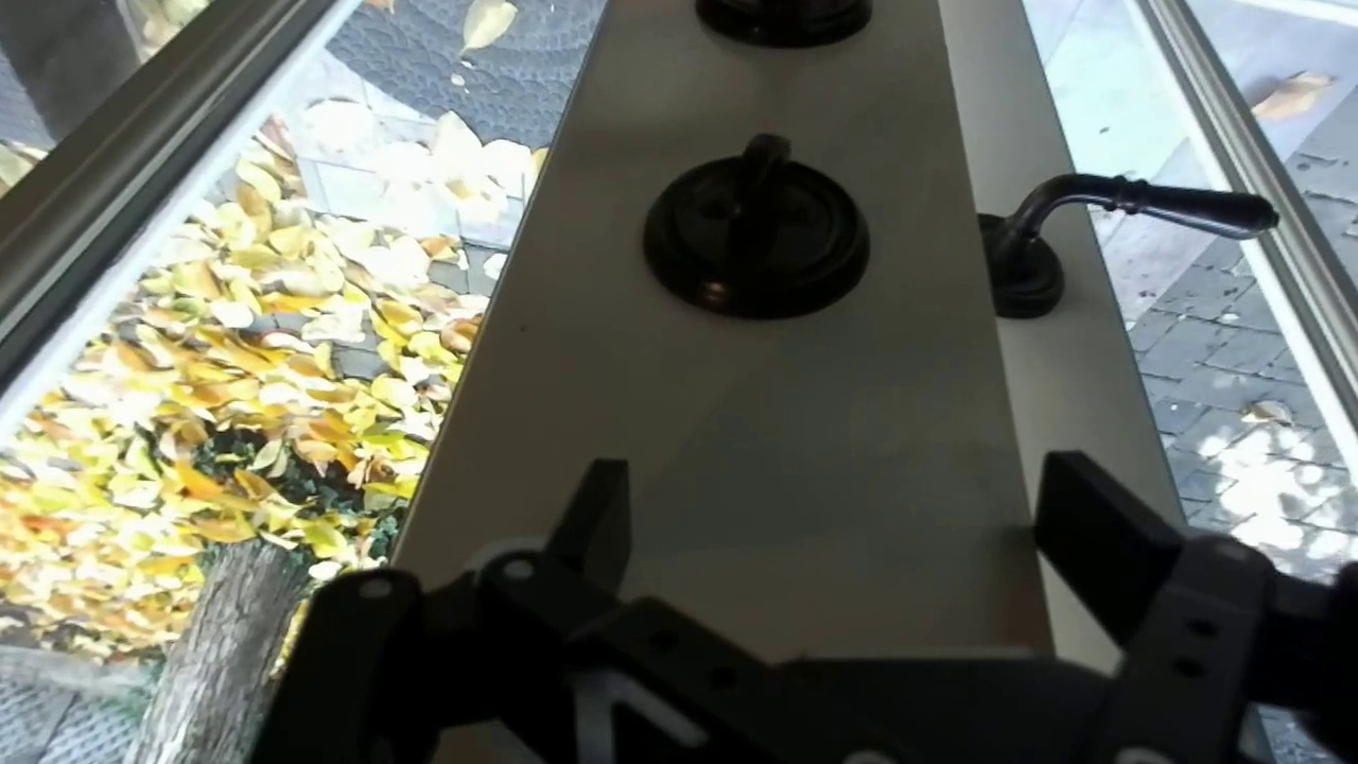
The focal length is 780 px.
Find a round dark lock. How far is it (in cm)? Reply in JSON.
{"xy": [756, 229], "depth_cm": 20.9}
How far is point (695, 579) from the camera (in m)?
0.161
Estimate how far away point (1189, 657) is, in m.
0.086
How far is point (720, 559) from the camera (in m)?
0.164
